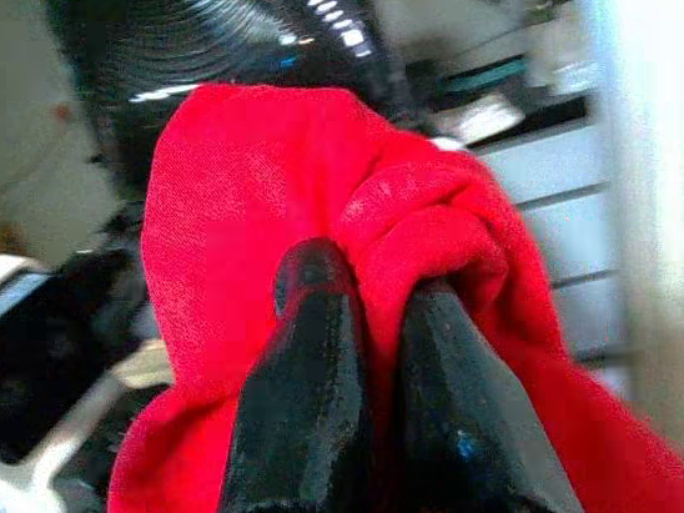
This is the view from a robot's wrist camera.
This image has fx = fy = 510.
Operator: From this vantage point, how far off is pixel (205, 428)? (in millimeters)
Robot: 102
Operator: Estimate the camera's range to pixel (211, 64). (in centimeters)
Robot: 68.2
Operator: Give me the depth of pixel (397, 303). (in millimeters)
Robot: 72
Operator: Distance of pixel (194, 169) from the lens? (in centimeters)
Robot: 11.3
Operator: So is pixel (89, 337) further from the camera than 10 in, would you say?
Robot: No.
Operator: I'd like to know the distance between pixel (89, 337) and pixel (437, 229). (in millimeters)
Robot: 130
